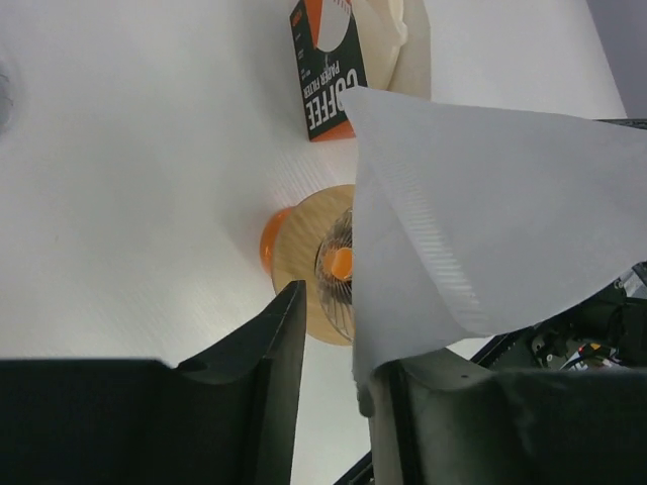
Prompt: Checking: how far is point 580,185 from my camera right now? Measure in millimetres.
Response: 96 millimetres

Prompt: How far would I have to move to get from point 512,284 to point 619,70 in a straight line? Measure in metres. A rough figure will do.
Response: 0.71 metres

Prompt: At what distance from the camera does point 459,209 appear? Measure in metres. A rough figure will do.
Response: 0.10 metres

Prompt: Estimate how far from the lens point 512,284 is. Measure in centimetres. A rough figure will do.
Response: 9 centimetres

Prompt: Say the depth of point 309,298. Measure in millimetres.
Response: 283 millimetres

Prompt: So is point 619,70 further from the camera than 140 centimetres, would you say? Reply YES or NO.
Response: NO

